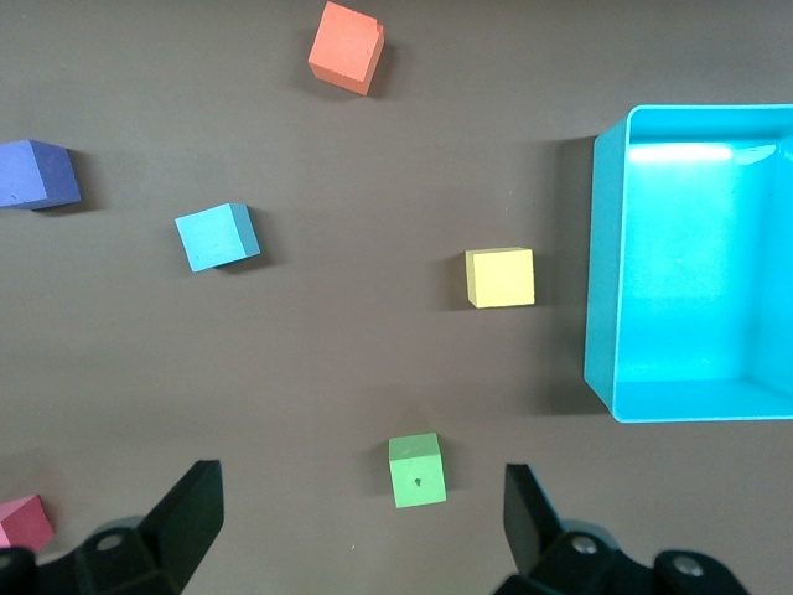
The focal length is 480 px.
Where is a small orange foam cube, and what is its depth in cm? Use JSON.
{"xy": [351, 37], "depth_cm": 48.0}
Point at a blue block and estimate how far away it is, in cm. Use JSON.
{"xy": [37, 174], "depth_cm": 49.4}
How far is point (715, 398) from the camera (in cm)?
53.7
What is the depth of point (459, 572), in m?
0.641
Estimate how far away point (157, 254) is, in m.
0.566
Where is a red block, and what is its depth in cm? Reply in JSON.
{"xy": [26, 527], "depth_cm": 57.6}
